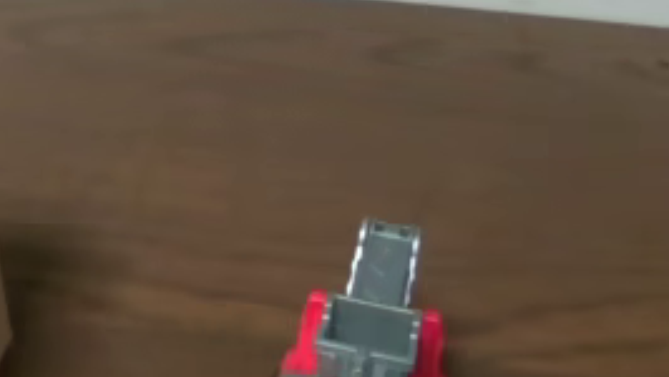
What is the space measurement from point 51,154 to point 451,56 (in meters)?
0.264

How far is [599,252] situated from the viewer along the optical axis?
1.272ft

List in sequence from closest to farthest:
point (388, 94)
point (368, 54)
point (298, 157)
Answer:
point (298, 157) → point (388, 94) → point (368, 54)

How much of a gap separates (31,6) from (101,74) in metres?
0.111

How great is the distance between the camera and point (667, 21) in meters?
0.589

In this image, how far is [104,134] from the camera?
0.440m

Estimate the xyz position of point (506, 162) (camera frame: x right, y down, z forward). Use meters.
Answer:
(0.094, -0.015, 0.446)

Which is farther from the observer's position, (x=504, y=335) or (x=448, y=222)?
(x=448, y=222)

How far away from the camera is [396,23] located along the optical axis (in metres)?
0.576

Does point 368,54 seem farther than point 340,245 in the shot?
Yes

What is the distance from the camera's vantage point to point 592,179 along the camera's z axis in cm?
43.5

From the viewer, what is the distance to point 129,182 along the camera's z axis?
409 mm

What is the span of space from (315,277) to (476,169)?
12.2 cm

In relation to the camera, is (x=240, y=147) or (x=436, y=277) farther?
(x=240, y=147)

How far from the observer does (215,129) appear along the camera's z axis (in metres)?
0.452

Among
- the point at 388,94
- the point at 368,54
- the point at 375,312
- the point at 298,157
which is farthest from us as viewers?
the point at 368,54

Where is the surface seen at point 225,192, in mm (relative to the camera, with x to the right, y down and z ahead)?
(-54, 1, 406)

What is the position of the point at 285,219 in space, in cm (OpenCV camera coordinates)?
(-2.3, 1.4, 39.3)

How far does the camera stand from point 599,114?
1.618 ft

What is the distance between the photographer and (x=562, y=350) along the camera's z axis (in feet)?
1.109

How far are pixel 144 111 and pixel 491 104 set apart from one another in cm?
20.5

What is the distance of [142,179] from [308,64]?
15.5cm

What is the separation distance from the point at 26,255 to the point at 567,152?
28.6 cm
